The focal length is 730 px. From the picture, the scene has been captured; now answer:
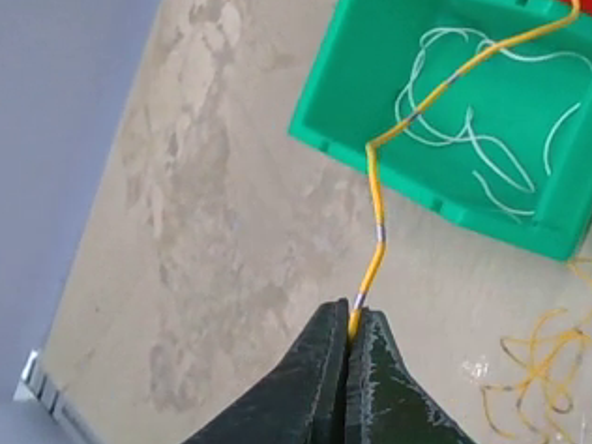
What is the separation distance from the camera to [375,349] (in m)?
0.114

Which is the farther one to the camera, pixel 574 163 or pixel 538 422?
pixel 538 422

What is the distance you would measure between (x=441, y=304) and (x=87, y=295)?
16.02 inches

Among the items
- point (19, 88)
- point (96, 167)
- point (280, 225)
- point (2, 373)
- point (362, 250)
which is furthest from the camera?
point (2, 373)

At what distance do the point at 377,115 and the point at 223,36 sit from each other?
0.212 m

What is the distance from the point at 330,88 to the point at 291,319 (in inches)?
7.19

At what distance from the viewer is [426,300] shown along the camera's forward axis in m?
0.462

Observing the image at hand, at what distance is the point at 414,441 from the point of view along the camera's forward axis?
0.080m

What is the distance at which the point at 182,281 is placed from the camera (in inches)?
25.11

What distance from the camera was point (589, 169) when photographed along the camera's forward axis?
0.358m

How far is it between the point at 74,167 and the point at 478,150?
48.5cm

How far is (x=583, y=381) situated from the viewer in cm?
38.5

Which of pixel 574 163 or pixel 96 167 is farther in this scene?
pixel 96 167

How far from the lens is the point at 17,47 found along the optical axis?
2.265ft

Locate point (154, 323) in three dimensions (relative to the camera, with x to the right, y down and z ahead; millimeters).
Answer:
(-120, 87, 657)

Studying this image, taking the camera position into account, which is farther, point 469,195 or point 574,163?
point 469,195

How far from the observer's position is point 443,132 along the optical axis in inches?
18.21

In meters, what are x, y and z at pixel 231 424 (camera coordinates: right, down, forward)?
(-0.007, 0.024, 0.089)

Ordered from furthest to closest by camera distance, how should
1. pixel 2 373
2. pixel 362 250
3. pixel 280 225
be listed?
pixel 2 373, pixel 280 225, pixel 362 250

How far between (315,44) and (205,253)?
19.5cm

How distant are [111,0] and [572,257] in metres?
0.520

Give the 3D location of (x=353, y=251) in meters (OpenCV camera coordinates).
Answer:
(0.040, 0.021, 0.509)

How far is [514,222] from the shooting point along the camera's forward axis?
1.203 ft
